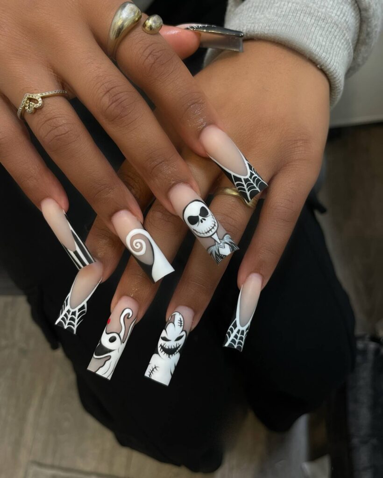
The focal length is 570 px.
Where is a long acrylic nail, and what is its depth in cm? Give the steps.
Position in the image: (201, 221)
Edges: (173, 186), (227, 255)
Size in pixels = sqrt((227 - 173)**2 + (255 - 186)**2) = 88 px
Real size ~ 3.0 cm
Depth = focal length * real size / size in pixels = 570 * 3.0 / 88 = 19.4 cm
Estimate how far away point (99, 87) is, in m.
0.20
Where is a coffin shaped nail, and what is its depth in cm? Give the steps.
Position in the image: (114, 337)
Edges: (99, 375), (131, 298)
Size in pixels = sqrt((131 - 99)**2 + (375 - 298)**2) = 83 px
Real size ~ 2.9 cm
Depth = focal length * real size / size in pixels = 570 * 2.9 / 83 = 19.9 cm
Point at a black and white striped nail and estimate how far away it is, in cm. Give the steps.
Position in the image: (65, 234)
Edges: (43, 199), (86, 265)
Size in pixels = sqrt((86 - 43)**2 + (265 - 199)**2) = 79 px
Real size ~ 2.8 cm
Depth = focal length * real size / size in pixels = 570 * 2.8 / 79 = 20.2 cm
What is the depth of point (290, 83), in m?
0.23
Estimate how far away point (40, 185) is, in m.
0.20
